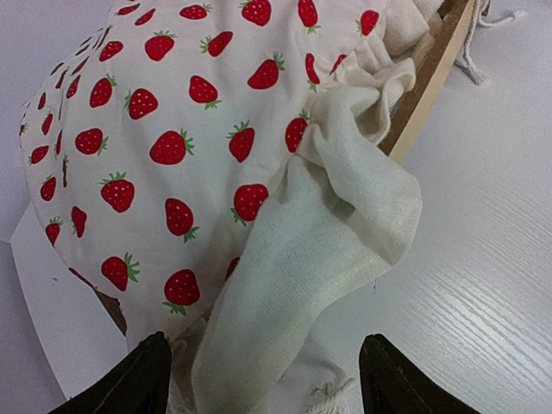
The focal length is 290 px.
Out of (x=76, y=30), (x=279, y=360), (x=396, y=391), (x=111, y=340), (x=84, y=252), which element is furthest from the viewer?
(x=76, y=30)

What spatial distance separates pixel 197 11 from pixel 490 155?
0.258 m

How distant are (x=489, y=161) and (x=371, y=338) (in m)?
0.220

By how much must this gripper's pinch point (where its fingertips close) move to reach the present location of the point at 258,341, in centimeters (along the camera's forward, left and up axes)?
(1.5, 0.3, -0.3)

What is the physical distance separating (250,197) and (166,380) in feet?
0.268

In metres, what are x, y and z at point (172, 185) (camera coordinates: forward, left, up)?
(0.126, 0.042, 0.008)

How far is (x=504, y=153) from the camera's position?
206 mm

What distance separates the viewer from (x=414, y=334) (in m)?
0.187

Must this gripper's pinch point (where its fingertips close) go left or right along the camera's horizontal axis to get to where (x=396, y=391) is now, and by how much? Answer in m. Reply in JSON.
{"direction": "right", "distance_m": 0.035}

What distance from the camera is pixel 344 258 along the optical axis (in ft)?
0.391

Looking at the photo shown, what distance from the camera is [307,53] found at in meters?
0.135

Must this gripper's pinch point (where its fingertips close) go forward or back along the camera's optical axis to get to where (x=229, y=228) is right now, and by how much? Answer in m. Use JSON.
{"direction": "forward", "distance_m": 0.034}

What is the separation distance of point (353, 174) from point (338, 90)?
1.70 inches

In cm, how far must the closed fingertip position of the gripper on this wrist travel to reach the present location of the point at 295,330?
2.2

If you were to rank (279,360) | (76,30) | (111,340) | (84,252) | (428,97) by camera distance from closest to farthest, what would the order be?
(279,360), (84,252), (428,97), (111,340), (76,30)

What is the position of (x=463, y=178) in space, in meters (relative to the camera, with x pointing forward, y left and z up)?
(0.213, -0.168, 0.021)

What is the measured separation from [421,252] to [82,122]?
0.247m

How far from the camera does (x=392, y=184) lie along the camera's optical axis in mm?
110

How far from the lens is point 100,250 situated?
0.125 m

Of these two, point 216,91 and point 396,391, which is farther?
point 216,91

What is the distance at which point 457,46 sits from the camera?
165mm

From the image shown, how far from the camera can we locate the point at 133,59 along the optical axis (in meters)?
0.132

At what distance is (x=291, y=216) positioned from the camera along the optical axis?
0.393 ft

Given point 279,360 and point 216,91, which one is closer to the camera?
point 279,360

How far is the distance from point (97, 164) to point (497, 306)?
11.20 inches

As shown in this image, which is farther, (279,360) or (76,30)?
(76,30)

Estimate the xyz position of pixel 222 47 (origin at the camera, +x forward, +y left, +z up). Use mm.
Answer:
(134, 23, 78)
